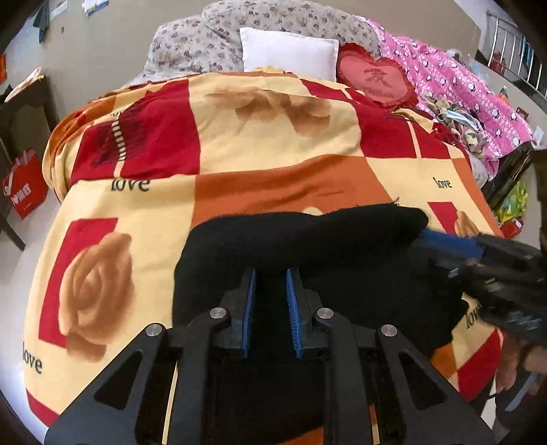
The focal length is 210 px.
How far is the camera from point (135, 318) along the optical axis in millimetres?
136

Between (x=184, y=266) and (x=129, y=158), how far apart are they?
0.747 ft

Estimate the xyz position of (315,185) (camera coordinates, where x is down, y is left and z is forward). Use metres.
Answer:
(-0.047, -0.054, 0.249)

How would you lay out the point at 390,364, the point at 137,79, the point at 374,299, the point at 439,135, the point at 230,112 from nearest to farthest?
the point at 390,364
the point at 374,299
the point at 230,112
the point at 439,135
the point at 137,79

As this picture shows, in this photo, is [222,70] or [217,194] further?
[222,70]

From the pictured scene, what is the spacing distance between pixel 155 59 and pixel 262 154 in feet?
2.745

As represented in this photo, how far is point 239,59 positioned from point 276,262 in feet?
2.783

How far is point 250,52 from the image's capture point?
0.588m

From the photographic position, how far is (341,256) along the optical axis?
0.139 m

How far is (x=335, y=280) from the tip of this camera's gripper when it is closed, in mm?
44

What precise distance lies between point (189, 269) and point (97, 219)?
0.165 m

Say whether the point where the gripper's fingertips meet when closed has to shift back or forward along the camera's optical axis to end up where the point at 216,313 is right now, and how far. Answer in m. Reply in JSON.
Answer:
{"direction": "back", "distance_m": 0.053}

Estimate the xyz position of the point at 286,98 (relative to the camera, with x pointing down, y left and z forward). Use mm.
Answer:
(-184, -23, 271)

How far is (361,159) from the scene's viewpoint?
11.78 inches

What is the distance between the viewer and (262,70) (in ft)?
1.901

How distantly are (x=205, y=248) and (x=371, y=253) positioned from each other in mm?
118

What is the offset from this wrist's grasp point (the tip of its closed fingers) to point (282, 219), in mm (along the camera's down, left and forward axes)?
(-38, -8, 12)

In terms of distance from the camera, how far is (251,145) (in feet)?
0.895

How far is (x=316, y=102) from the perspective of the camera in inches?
11.02

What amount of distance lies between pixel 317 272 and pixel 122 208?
0.212 m

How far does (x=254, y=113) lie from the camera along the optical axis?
0.269 metres

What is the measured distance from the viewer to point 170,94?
28.5 cm

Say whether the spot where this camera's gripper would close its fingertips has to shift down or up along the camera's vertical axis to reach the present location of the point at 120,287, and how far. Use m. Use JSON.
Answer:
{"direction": "down", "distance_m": 0.023}

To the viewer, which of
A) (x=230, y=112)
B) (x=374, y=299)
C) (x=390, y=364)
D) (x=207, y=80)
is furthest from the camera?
(x=207, y=80)

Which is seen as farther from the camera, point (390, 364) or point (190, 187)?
point (190, 187)

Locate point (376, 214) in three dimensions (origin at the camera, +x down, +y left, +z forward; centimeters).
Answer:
(-0.7, -8.2, 15.0)
